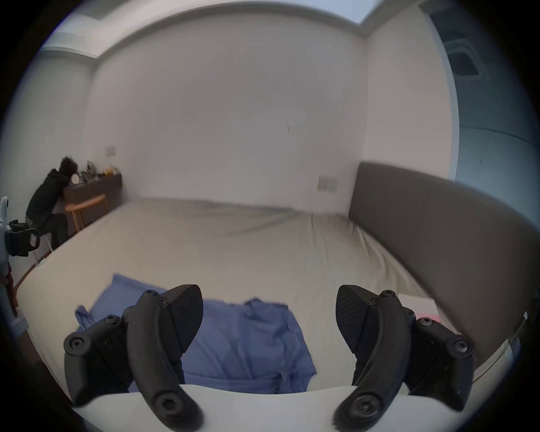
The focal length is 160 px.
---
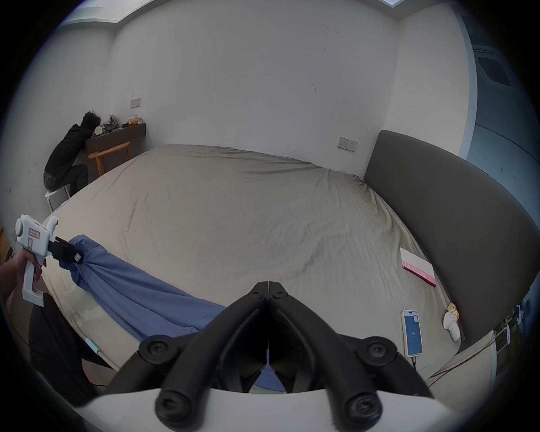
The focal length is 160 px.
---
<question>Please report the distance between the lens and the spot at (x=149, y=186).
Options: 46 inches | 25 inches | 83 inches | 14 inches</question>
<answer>25 inches</answer>
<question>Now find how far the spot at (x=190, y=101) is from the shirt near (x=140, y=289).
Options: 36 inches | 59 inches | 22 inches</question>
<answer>59 inches</answer>
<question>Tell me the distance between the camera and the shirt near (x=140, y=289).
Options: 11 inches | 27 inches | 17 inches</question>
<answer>11 inches</answer>
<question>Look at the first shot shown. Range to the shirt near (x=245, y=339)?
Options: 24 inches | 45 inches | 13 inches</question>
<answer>13 inches</answer>
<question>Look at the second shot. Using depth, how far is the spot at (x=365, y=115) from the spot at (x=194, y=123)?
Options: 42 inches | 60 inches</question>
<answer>60 inches</answer>
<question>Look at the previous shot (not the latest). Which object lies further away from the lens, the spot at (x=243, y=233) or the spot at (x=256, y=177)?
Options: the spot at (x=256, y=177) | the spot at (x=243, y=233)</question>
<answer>the spot at (x=256, y=177)</answer>
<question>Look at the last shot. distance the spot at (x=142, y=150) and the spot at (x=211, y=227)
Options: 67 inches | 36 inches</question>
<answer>67 inches</answer>
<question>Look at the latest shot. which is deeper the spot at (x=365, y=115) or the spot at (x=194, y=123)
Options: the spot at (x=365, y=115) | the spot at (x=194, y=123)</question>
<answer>the spot at (x=194, y=123)</answer>
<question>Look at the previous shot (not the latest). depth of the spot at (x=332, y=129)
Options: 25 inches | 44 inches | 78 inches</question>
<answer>44 inches</answer>
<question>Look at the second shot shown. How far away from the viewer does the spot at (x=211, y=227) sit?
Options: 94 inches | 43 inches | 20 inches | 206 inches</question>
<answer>20 inches</answer>
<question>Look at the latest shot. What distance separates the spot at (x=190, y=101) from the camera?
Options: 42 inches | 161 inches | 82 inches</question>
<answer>42 inches</answer>
